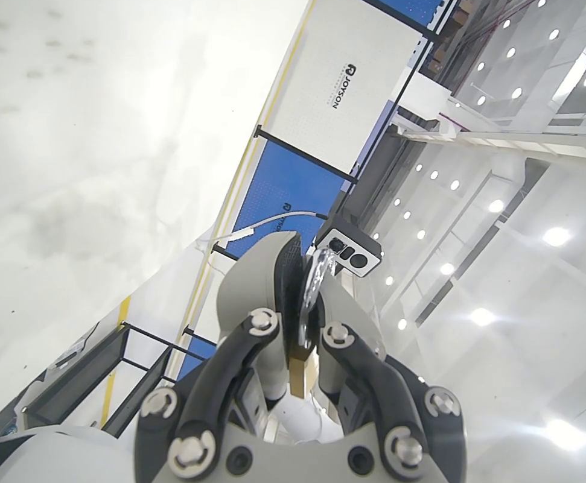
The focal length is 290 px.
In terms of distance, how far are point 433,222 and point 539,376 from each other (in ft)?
11.779

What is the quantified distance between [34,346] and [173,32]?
30.5cm

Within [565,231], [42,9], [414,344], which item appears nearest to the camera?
[42,9]

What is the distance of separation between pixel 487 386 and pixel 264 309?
5148 millimetres

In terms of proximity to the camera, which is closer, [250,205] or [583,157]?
[250,205]

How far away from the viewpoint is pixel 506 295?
4.100 metres

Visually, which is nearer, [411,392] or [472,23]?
[411,392]

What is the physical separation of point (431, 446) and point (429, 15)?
3.017 m

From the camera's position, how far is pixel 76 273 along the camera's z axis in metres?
0.277

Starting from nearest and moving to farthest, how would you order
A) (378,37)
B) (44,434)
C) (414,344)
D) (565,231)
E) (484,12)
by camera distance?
1. (44,434)
2. (378,37)
3. (565,231)
4. (414,344)
5. (484,12)

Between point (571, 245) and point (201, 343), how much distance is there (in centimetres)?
512.8

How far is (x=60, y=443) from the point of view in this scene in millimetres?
373

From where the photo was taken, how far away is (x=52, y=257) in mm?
235

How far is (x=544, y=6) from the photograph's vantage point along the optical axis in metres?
4.707

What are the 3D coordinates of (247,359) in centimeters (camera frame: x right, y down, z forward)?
(-1.3, 3.5, 8.3)

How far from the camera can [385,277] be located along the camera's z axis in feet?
22.622

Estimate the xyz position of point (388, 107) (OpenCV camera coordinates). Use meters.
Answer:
(0.835, -1.170, 2.529)

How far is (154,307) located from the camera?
2614 millimetres

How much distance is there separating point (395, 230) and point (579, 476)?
17.933ft

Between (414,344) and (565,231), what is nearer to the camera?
(565,231)

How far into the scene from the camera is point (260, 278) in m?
0.111

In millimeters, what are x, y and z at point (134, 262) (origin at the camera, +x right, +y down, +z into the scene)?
(-211, 27, 389)

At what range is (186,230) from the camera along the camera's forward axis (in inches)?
20.59
